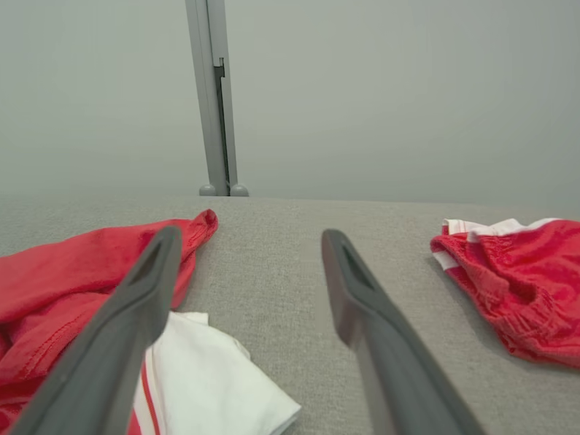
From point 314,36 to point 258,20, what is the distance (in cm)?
9.9

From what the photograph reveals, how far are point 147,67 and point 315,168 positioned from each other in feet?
1.246

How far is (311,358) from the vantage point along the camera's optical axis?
25.1 centimetres

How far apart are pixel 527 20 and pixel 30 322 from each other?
744mm

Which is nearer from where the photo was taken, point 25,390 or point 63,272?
point 25,390

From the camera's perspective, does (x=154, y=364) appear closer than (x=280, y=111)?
Yes

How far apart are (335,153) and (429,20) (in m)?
0.264

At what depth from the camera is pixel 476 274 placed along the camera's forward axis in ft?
0.908

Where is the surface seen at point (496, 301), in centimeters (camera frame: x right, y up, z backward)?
(14.2, -5.8, -25.9)

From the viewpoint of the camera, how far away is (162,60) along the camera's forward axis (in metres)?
0.641

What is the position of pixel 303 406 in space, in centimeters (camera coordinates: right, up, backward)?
(0.8, -11.7, -22.2)

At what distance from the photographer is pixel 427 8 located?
0.576 metres

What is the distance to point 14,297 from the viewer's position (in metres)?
0.217

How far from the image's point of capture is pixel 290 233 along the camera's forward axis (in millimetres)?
387

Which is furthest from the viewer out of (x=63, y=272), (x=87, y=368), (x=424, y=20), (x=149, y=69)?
(x=149, y=69)

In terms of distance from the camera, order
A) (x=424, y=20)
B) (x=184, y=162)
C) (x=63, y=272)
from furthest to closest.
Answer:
(x=184, y=162) → (x=424, y=20) → (x=63, y=272)

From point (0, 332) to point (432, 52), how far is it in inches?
26.59

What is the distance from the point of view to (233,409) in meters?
0.192

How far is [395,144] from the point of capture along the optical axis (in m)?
0.696

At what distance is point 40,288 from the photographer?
227 millimetres

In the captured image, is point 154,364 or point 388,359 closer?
point 388,359

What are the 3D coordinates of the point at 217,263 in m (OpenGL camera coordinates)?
(-0.071, -0.043, -0.338)

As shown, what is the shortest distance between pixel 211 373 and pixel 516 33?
670mm
